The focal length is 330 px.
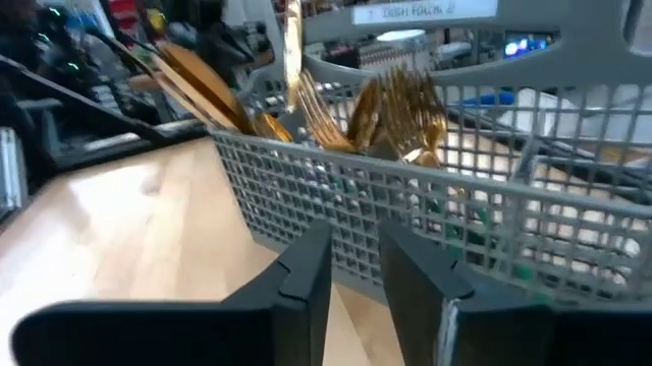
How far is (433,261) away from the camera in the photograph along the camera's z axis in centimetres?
7.4

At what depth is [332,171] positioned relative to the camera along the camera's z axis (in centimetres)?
21.1

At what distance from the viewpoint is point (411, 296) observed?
80mm

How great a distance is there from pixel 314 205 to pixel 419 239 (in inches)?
6.20

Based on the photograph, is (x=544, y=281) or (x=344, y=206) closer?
(x=544, y=281)

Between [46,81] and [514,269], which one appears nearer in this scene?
[514,269]

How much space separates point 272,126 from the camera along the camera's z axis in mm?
283

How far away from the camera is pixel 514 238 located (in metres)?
0.15

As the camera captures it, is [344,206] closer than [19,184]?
Yes

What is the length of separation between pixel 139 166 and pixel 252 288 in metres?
0.68

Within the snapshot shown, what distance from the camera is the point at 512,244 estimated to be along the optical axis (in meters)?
0.16

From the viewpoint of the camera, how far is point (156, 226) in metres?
0.41

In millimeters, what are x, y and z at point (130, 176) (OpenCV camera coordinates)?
(-355, -10, 599)

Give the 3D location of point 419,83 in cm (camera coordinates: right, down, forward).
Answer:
(6.0, -6.3, 21.1)

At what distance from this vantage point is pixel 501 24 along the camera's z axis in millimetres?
188

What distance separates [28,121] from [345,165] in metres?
0.78

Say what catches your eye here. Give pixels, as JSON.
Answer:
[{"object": "caddy", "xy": [408, 224]}]

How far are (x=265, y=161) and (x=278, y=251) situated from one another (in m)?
0.10
